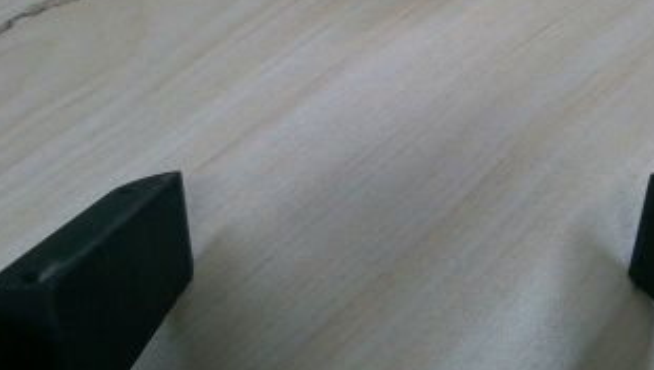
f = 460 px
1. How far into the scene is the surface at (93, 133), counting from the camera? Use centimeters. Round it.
12
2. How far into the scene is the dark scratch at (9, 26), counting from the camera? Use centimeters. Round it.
14
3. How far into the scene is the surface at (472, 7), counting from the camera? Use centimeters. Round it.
13
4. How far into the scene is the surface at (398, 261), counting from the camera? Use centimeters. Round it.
10
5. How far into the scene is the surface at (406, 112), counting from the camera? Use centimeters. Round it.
12
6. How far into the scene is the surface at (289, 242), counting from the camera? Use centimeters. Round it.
10
